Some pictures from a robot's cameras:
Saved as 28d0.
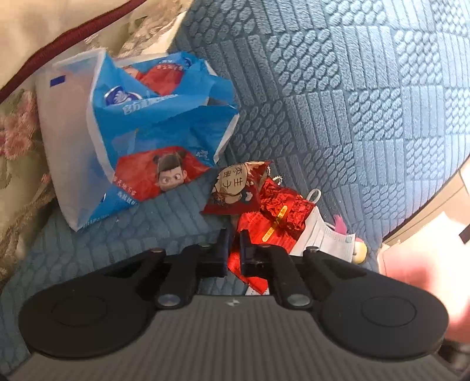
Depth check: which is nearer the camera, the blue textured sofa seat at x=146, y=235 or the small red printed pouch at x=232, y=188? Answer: the blue textured sofa seat
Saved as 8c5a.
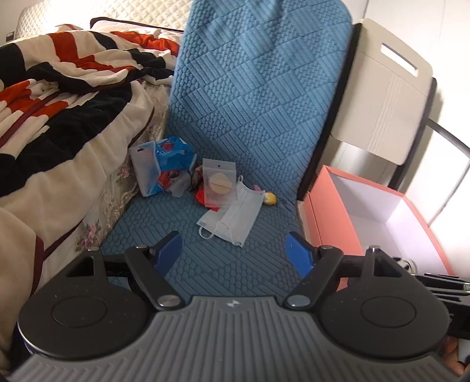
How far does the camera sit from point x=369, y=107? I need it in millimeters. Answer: 485 mm
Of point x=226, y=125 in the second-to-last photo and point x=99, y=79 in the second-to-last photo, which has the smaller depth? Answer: point x=99, y=79 in the second-to-last photo
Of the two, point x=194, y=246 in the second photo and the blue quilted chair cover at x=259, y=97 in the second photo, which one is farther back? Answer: the blue quilted chair cover at x=259, y=97 in the second photo
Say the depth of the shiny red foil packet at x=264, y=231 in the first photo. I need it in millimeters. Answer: 200 mm
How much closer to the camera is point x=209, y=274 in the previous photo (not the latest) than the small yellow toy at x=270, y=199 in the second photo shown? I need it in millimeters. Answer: 447 mm
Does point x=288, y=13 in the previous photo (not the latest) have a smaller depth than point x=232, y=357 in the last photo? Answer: no
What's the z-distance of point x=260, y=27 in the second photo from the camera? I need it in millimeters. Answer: 392 mm
